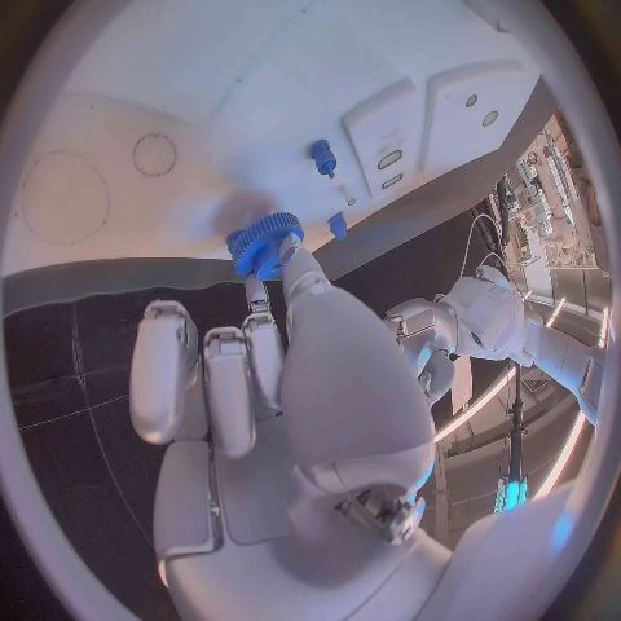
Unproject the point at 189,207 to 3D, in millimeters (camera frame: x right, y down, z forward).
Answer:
(-82, -58, 99)

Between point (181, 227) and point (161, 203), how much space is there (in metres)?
0.030

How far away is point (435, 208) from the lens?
30.1cm

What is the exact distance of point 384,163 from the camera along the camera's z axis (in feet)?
0.409

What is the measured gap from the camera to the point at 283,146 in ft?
0.300

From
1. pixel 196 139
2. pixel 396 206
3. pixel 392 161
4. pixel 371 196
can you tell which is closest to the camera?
pixel 196 139

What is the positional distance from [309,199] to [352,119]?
0.265ft

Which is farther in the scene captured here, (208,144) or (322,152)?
(322,152)

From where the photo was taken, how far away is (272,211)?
0.497 ft

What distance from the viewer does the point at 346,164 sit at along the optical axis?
0.412 ft

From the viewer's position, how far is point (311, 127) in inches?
3.31

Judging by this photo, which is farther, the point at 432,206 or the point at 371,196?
the point at 432,206

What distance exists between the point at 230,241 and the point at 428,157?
0.208 m

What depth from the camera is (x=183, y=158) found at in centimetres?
6.6

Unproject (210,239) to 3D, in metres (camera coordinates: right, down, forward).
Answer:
(-0.090, -0.053, 0.145)

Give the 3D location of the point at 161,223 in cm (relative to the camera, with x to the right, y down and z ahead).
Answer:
(-10.5, -5.0, 9.4)

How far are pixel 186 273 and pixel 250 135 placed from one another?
15.7cm

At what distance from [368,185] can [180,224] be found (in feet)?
0.568

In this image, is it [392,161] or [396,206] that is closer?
[392,161]

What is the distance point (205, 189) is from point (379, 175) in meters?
0.150

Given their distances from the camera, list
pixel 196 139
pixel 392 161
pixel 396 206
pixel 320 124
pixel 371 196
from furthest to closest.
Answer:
pixel 396 206
pixel 371 196
pixel 392 161
pixel 320 124
pixel 196 139

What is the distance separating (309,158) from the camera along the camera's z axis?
0.354ft

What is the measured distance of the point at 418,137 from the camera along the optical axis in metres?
0.103
